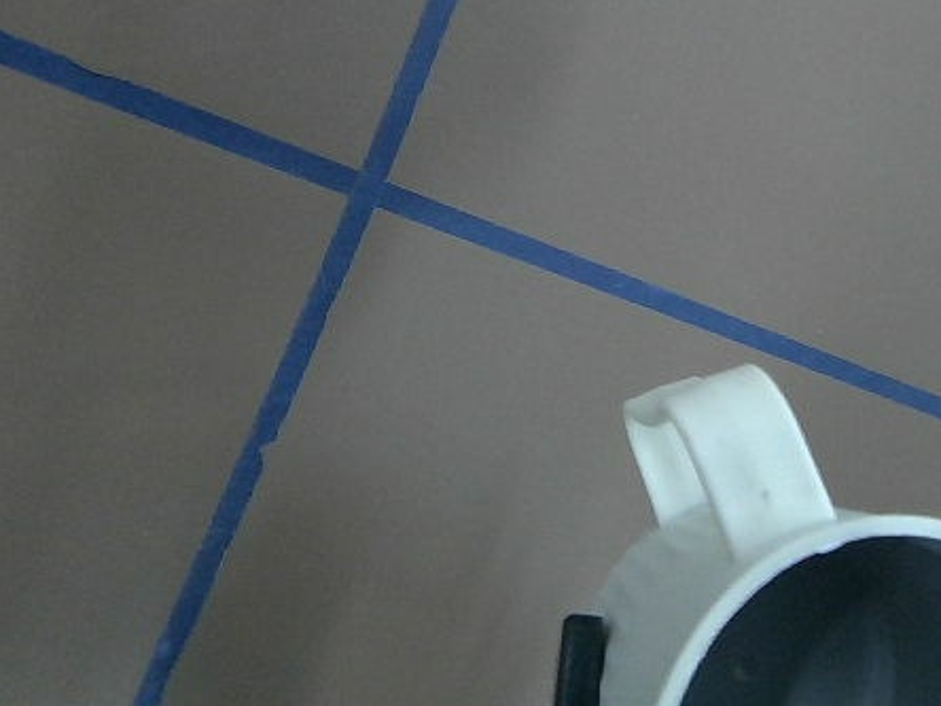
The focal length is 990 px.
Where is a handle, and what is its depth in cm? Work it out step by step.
Location: (719, 442)
Edge pixels: (691, 377), (760, 550)
Span in pixels = sqrt((760 - 691)^2 + (550 - 377)^2) = 186 px
Physical span: about 3.0 cm
Distance = focal length * physical span / span in pixels = 990 * 3.0 / 186 = 16.0 cm
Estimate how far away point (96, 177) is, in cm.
32.2
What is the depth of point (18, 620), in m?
0.340
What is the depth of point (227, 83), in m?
0.331
